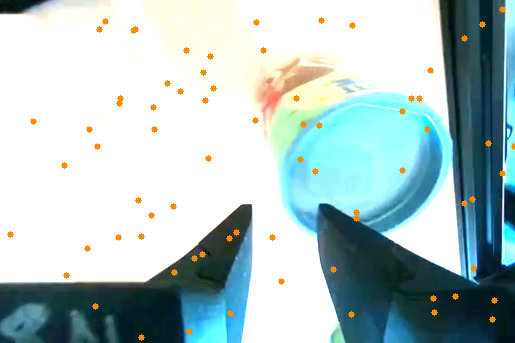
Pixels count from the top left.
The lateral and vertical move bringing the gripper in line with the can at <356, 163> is 3.2 centimeters to the right and 1.4 centimeters up.
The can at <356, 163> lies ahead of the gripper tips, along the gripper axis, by 2.3 centimeters.
